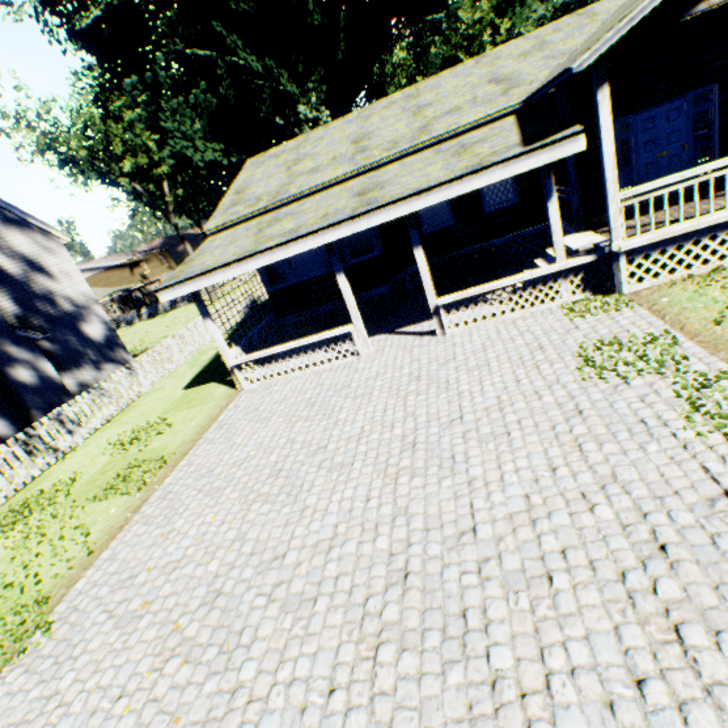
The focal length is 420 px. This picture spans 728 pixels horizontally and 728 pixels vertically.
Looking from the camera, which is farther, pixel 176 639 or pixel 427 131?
pixel 427 131

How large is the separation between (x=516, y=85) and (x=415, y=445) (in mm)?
11283

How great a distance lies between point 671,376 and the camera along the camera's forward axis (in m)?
6.17

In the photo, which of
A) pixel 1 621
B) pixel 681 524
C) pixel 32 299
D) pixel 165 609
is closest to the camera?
pixel 681 524

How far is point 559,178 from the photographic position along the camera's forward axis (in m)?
13.0

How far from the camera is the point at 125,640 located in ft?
16.4

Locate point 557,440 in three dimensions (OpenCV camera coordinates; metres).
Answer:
(2.64, 1.06, 5.72)

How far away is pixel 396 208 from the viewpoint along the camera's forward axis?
923cm

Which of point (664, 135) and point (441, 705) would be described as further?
point (664, 135)

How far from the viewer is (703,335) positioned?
22.4ft

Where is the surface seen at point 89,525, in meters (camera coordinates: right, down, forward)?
(-5.37, 3.18, 8.00)

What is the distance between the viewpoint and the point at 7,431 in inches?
664

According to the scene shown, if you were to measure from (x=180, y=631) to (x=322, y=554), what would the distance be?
1.89 metres

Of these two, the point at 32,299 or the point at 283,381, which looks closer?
the point at 283,381

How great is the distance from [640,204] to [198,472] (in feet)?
43.5

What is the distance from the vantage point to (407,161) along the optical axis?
467 inches

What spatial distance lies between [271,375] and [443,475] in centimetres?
799

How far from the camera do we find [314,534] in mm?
5618

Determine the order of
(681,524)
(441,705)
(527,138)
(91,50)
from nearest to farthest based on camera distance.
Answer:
(441,705) → (681,524) → (527,138) → (91,50)

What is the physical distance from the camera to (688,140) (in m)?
11.2

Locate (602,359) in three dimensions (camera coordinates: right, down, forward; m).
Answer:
(4.00, -0.06, 7.08)

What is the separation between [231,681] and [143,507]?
4.88 metres

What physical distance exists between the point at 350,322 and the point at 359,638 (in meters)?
11.5
